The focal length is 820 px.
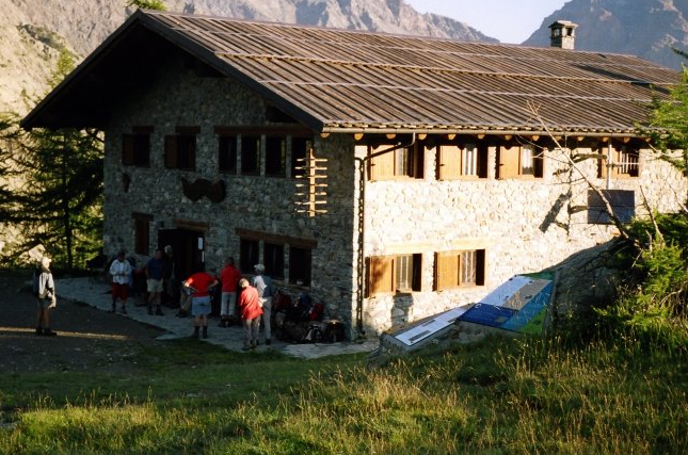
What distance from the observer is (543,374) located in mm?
10008

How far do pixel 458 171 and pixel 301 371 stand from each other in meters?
7.85

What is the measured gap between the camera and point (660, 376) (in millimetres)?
9392

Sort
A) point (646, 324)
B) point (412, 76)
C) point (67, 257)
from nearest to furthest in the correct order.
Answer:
1. point (646, 324)
2. point (412, 76)
3. point (67, 257)

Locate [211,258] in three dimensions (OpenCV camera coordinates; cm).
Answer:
(-354, 82, 2190)

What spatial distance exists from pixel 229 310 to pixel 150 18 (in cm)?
779

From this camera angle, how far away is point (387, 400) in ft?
30.7

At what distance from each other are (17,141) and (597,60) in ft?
78.9

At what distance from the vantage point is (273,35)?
22.5 meters

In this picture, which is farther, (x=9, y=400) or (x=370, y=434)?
(x=9, y=400)

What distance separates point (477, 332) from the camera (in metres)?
13.0

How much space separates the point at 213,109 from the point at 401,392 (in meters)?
13.7

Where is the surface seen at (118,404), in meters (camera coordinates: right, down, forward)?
(-2.89, 2.26, 10.56)

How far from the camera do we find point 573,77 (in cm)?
2554

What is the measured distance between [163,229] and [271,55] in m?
6.50

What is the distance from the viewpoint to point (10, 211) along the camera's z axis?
30633 mm

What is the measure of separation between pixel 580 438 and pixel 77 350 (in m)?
12.1

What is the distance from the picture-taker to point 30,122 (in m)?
25.7

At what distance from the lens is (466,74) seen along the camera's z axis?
22.7 metres

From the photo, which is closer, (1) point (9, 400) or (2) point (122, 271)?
(1) point (9, 400)

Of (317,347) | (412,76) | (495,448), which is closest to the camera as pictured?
(495,448)

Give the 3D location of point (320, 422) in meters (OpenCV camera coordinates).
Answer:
(-0.25, 2.04, 8.65)

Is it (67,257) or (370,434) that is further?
(67,257)
